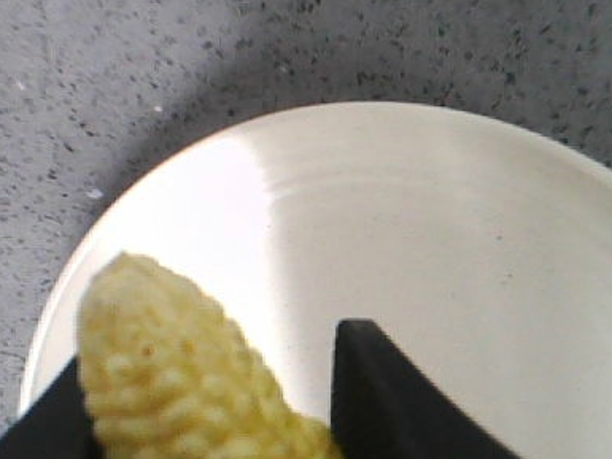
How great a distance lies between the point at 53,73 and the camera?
0.231m

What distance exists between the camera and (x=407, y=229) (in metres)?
0.201

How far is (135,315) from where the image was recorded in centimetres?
8.9

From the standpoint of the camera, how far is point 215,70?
0.220 meters

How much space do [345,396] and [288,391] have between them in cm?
11.5

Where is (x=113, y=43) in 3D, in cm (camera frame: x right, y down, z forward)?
(-5.7, -5.5, 22.5)

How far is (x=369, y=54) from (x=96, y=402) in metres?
0.147

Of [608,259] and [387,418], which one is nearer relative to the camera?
[387,418]

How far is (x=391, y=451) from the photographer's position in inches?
3.27

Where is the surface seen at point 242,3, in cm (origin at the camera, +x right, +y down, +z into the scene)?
(-1.8, -6.3, 21.6)

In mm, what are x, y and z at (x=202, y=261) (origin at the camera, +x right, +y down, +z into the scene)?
(-27, 8, 207)

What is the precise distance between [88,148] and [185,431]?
161 mm

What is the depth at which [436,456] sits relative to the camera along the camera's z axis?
0.080 m

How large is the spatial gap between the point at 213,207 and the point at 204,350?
113 mm

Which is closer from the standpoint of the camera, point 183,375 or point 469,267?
point 183,375

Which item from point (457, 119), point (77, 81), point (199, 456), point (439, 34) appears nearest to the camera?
point (199, 456)

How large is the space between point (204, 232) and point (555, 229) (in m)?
0.085

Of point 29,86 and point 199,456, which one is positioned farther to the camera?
point 29,86

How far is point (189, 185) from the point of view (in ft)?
0.649

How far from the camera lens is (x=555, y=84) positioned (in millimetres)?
202

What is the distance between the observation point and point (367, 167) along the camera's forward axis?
0.637 feet

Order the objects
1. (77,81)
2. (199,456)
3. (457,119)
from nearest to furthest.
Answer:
(199,456)
(457,119)
(77,81)

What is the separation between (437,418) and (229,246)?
124 mm
